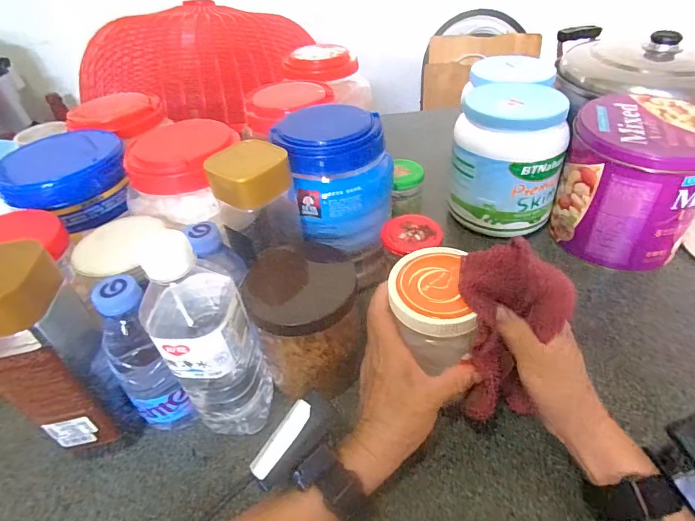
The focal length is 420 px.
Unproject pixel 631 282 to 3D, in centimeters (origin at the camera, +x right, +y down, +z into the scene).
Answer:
(33.5, 2.4, 48.7)

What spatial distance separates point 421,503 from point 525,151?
1.263 ft

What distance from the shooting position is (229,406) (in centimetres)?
36.1

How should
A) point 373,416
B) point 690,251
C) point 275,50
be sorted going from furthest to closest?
point 275,50, point 690,251, point 373,416

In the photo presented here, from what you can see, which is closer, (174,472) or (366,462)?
(366,462)

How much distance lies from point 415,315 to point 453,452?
0.435 feet

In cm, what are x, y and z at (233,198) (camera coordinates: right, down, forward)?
(-10.3, -5.7, 37.9)

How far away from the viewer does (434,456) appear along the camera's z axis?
1.206 ft

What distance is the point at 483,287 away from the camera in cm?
32.1

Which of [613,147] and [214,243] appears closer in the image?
[214,243]

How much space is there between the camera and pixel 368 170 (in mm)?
441

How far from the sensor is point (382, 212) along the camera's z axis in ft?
1.55

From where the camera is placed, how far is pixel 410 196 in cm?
55.0

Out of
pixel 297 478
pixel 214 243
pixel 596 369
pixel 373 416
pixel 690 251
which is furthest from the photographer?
pixel 690 251

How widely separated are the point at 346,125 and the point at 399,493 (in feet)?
1.12

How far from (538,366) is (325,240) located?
0.776 feet

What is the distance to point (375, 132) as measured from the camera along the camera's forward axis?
1.410 feet

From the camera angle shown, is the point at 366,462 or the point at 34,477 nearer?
the point at 366,462

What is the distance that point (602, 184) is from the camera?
0.45 metres

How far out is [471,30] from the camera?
3.816ft

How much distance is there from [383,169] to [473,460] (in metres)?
0.29

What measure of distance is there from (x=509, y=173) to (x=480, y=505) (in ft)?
1.12

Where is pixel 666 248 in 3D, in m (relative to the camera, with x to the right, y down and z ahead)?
(0.377, -0.015, 0.483)
